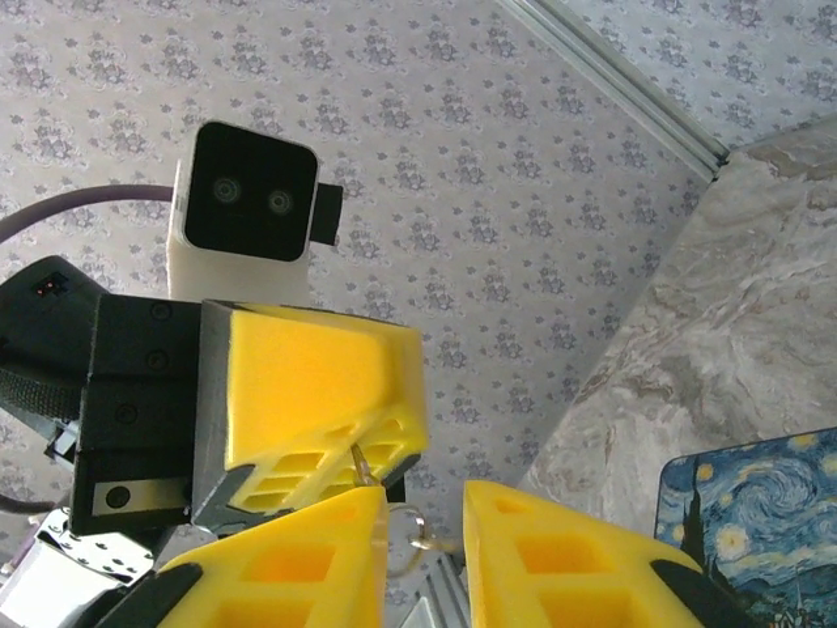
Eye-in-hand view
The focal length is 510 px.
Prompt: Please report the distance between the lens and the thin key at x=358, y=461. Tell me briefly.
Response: Roughly 0.117 metres from the viewpoint.

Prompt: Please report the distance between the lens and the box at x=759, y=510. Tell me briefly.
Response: Roughly 0.315 metres from the viewpoint.

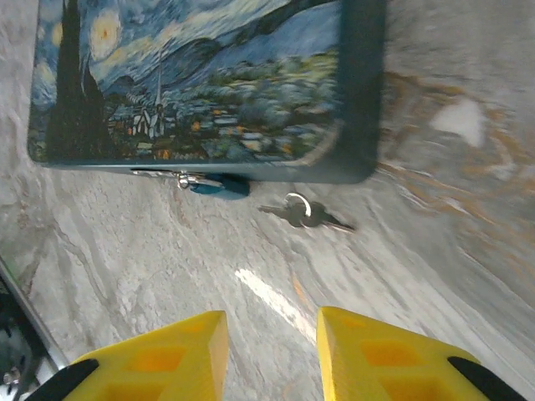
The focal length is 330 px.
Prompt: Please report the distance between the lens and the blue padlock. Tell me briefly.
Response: Roughly 0.170 metres from the viewpoint.

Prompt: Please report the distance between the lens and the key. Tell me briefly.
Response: Roughly 0.176 metres from the viewpoint.

